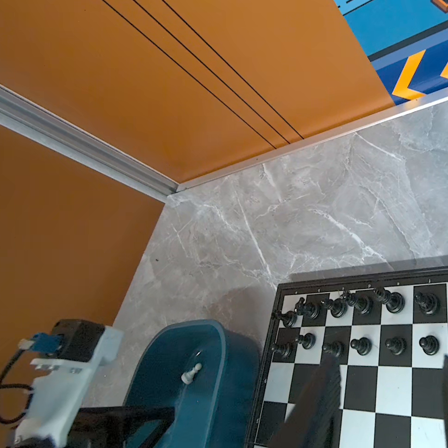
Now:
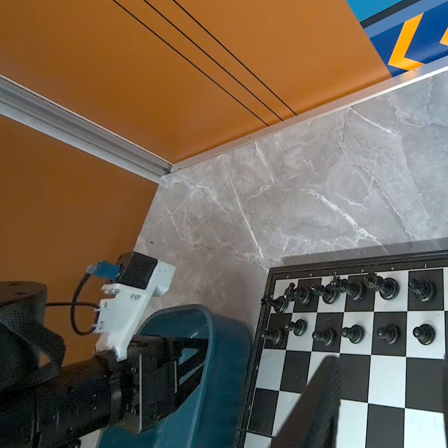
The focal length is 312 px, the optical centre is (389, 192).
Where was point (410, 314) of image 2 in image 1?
[415, 326]
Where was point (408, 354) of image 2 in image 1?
[414, 365]
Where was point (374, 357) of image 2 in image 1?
[381, 368]
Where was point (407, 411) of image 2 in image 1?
[413, 419]
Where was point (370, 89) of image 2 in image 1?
[375, 116]
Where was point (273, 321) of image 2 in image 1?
[281, 336]
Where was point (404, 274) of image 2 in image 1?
[409, 288]
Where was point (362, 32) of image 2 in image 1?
[369, 65]
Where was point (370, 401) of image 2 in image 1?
[377, 411]
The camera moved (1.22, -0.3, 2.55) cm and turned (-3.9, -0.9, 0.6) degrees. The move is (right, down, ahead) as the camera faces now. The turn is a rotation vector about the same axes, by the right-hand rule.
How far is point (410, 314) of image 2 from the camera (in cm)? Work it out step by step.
Same point in image 1: (415, 326)
Lens distortion: small, but non-square pixels can throw off triangulation
Estimated depth ~ 28.5 cm
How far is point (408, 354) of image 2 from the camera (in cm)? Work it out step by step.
Same point in image 1: (414, 365)
Lens distortion: small, but non-square pixels can throw off triangulation
Estimated depth ~ 27.2 cm
